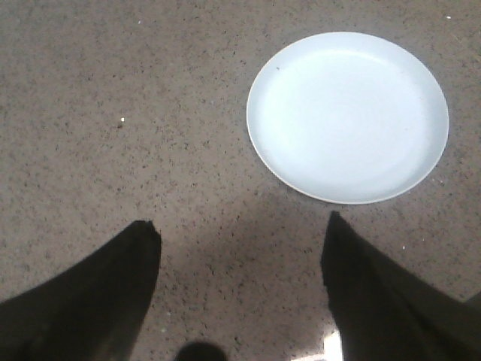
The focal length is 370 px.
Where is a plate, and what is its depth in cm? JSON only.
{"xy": [348, 116], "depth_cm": 36.0}
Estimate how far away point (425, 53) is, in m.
0.383
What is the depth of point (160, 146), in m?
0.367
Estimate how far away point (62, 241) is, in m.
0.338
